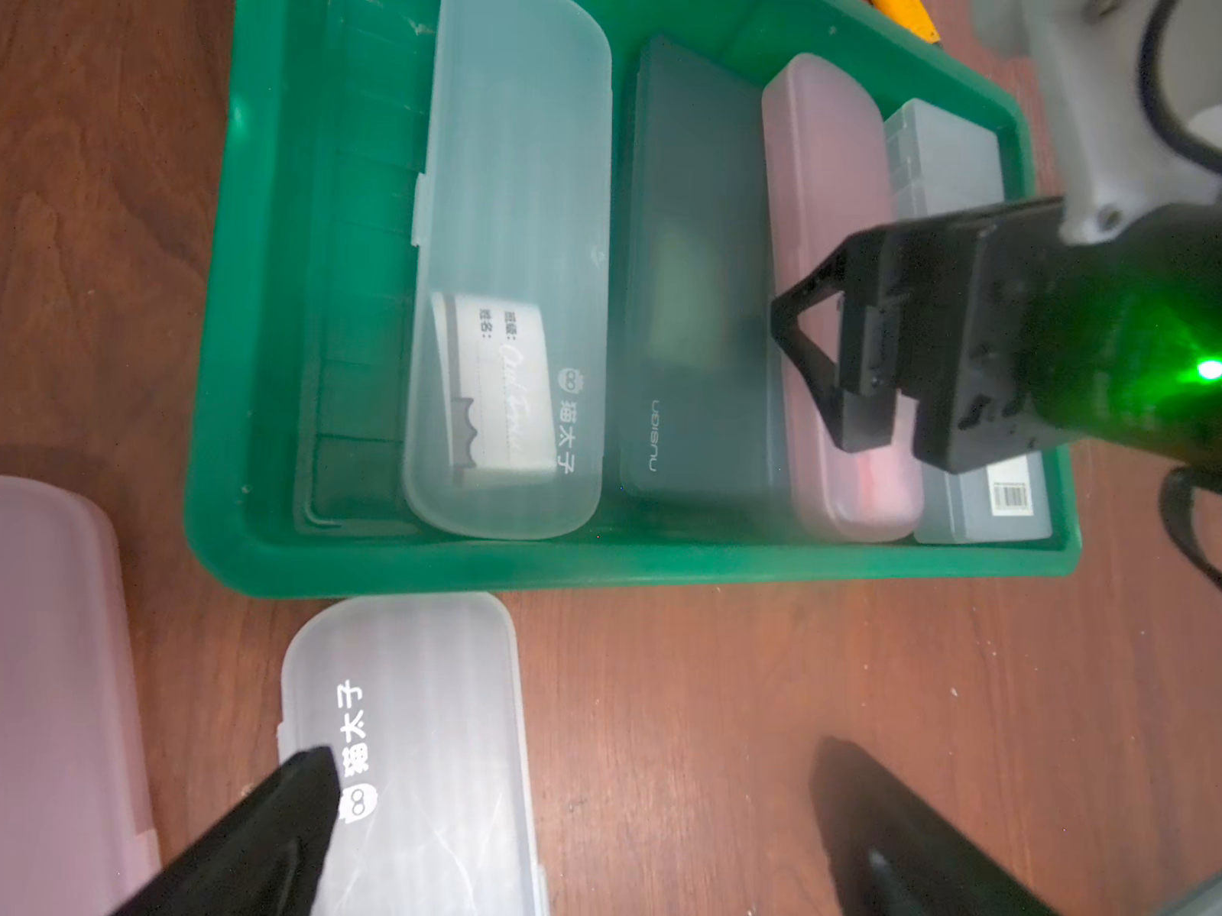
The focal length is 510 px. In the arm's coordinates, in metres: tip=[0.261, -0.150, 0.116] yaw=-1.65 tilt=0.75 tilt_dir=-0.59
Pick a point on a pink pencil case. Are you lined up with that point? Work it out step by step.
Pink pencil case: at (858, 491)
Spot straight below the gripper: (474, 673)
Offset right in the picture ≈ 0.156 m
Offset up in the picture ≈ 0.062 m
Picture right, in the arm's axes = (cos(yaw), sin(yaw)) = (cos(-1.65), sin(-1.65)) = (-0.079, -0.997)
Picture up, in the arm's axes = (-sin(yaw), cos(yaw)) = (0.997, -0.079)
Move = offset right · picture right + offset up · picture up = 0.156 · (-0.079, -0.997) + 0.062 · (0.997, -0.079) = (0.049, -0.160) m
Goal = tip + move = (0.261, -0.150) + (0.049, -0.160) = (0.310, -0.310) m
Distance to move = √(0.049² + (-0.160)²) = 0.167 m
Lined up (within 0.02 m)? 0.167 ≥ 0.02, so no
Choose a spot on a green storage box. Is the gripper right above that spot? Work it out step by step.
Green storage box: at (328, 78)
Spot straight below the gripper: (474, 673)
Offset right in the picture ≈ -0.059 m
Offset up in the picture ≈ 0.201 m
Picture right, in the arm's axes = (cos(yaw), sin(yaw)) = (cos(-1.65), sin(-1.65)) = (-0.079, -0.997)
Picture up, in the arm's axes = (-sin(yaw), cos(yaw)) = (0.997, -0.079)
Move = offset right · picture right + offset up · picture up = -0.059 · (-0.079, -0.997) + 0.201 · (0.997, -0.079) = (0.205, 0.043) m
Goal = tip + move = (0.261, -0.150) + (0.205, 0.043) = (0.466, -0.107) m
Distance to move = √(0.205² + 0.043²) = 0.209 m
Lined up (within 0.02 m)? 0.209 ≥ 0.02, so no
